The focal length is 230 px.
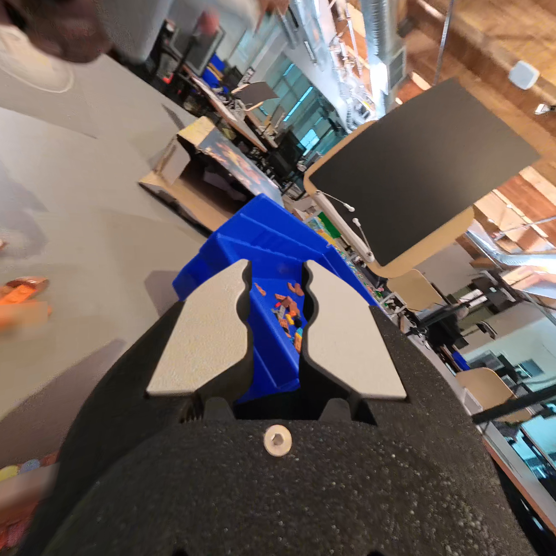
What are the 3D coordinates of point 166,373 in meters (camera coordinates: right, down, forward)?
(-0.032, 0.027, 0.067)

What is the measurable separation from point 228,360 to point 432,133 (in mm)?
694

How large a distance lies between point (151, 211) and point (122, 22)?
0.825 feet

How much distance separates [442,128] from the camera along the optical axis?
21.18 inches

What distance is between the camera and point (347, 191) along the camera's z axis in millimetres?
553

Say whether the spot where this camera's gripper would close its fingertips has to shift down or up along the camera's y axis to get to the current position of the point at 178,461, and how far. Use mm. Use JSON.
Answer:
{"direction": "down", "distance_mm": 45}

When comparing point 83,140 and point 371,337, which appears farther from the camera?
point 83,140

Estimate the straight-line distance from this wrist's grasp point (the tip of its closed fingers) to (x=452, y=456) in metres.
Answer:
0.111

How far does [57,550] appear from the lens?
37mm

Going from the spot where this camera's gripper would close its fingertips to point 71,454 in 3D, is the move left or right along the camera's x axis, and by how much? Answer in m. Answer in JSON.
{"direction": "left", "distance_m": 0.044}

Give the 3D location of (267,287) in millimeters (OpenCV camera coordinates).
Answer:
(-16, 14, 345)

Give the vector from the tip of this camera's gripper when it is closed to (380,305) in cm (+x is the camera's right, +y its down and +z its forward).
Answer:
(78.7, 21.8, 164.4)

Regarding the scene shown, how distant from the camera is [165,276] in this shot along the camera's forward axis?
0.893ft

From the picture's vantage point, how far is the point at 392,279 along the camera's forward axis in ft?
5.597

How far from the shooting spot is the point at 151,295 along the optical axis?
0.243 meters

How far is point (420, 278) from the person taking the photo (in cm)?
161.7

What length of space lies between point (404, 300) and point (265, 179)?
1.530 m

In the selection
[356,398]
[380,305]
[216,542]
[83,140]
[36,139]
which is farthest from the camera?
[380,305]

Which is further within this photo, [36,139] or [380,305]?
[380,305]

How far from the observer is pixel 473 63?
3.349 metres

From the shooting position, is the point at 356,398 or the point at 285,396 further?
the point at 285,396

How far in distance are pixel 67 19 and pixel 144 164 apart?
0.293 meters

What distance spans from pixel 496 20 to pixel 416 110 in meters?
3.499

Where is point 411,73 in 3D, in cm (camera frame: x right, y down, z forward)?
(251.6, -384.3, 438.2)

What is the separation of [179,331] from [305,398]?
0.121m

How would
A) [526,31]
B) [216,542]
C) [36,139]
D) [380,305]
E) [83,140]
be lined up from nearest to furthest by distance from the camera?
[216,542], [36,139], [83,140], [380,305], [526,31]

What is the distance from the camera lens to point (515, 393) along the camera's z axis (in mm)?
1842
